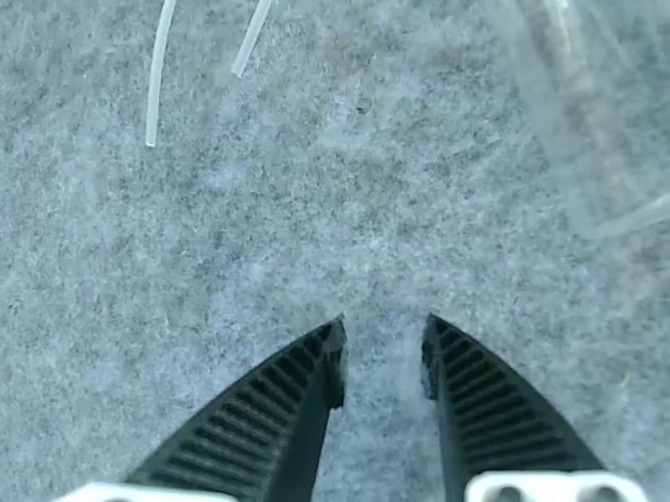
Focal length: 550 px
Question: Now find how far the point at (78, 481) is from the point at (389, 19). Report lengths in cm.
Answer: They're about 16.3cm apart.

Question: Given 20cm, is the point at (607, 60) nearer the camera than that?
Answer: yes

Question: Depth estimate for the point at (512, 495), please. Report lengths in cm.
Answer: The depth is 7.5cm.

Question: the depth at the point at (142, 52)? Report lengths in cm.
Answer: About 15.7cm.

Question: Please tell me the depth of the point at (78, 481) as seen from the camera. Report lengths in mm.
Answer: About 177mm.

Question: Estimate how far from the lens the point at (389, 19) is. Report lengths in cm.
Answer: The camera is 12.8cm from the point at (389, 19).

